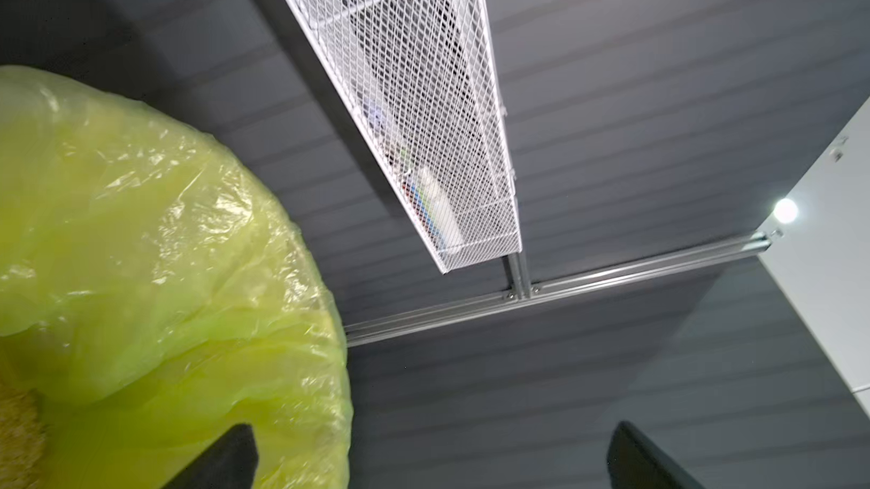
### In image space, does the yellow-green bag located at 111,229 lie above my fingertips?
yes

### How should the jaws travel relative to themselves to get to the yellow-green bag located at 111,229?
left by 179 millimetres, up by 1 millimetre and forward by 119 millimetres

